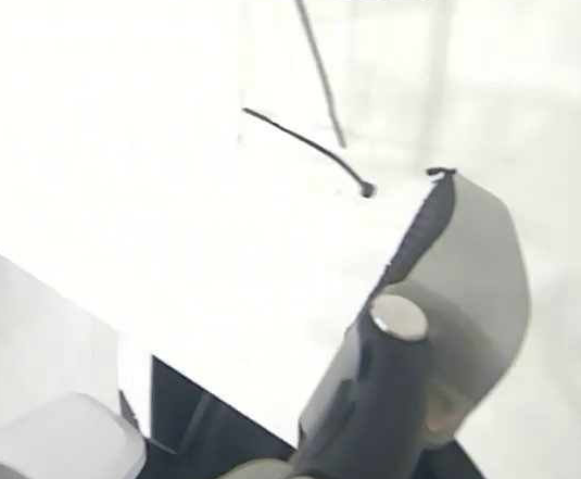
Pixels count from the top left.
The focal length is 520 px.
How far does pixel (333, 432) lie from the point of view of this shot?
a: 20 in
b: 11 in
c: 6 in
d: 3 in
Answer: d
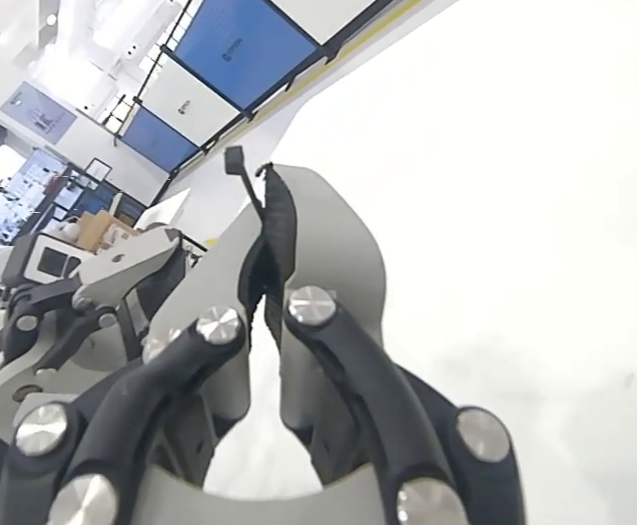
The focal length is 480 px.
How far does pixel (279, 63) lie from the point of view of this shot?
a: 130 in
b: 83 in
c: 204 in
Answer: a
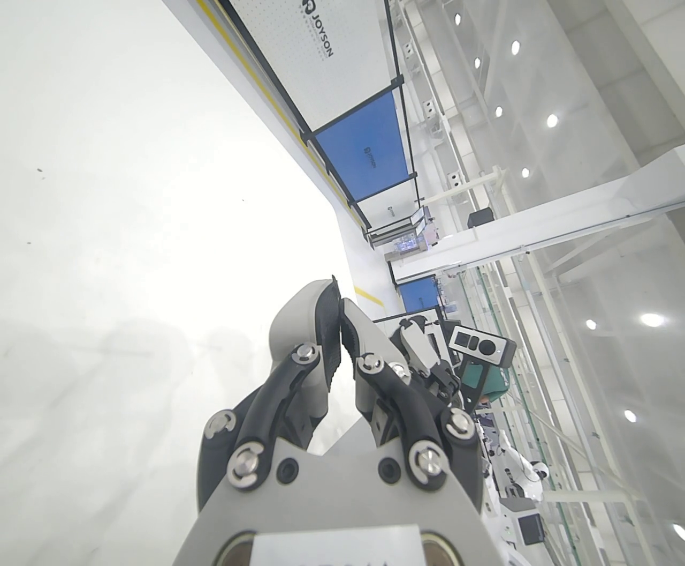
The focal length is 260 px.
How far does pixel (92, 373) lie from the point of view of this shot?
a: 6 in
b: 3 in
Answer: a
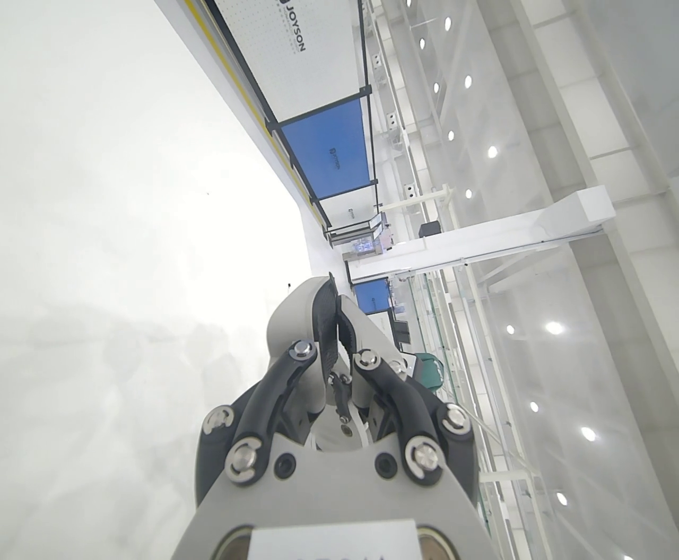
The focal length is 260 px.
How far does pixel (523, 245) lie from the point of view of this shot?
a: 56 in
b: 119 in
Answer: b
